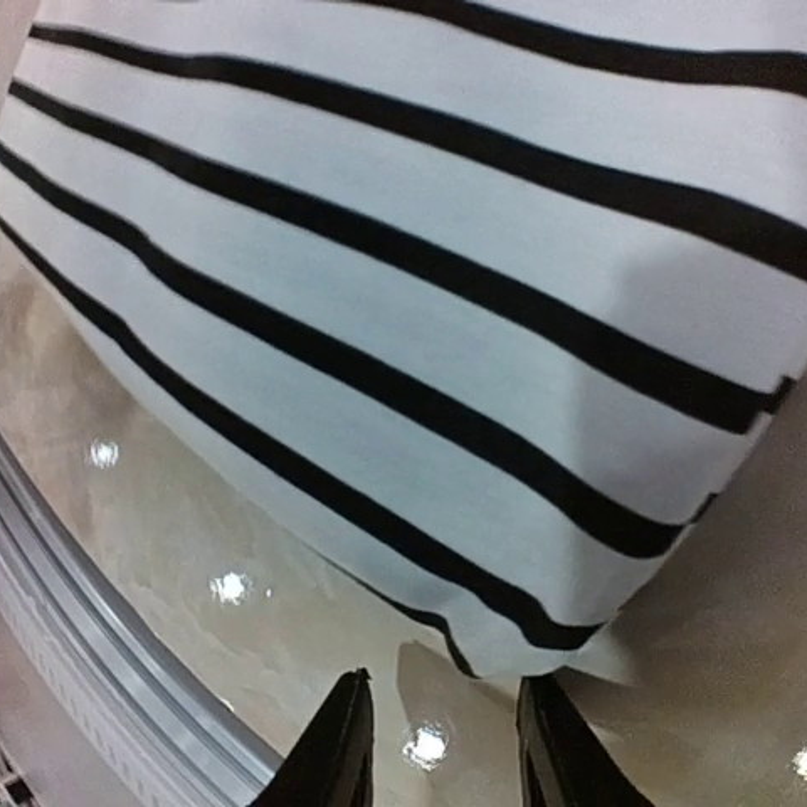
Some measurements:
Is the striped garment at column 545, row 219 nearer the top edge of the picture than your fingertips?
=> Yes.
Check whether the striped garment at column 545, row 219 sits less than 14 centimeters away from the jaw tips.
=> Yes.
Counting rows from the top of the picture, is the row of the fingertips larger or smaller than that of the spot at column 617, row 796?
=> Smaller.
